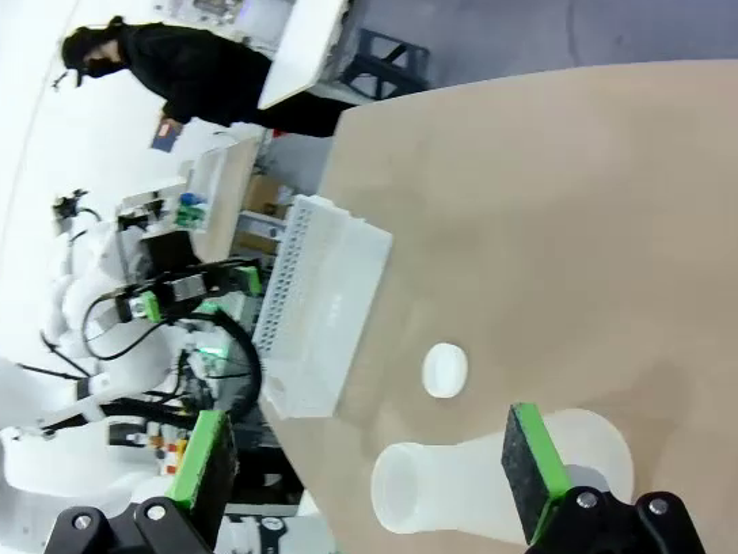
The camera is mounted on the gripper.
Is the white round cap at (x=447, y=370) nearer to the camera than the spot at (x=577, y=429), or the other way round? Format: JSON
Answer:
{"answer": "spot at (x=577, y=429)"}
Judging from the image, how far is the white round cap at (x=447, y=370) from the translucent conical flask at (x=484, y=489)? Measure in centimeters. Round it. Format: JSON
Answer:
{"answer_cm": 24}
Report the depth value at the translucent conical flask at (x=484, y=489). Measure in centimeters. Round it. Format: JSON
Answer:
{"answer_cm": 23}
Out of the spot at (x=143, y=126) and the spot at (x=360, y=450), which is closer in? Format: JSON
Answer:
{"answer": "spot at (x=360, y=450)"}
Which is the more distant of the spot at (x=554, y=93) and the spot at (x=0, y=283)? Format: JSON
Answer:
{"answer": "spot at (x=0, y=283)"}
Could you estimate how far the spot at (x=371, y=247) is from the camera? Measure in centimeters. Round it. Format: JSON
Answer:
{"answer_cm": 61}
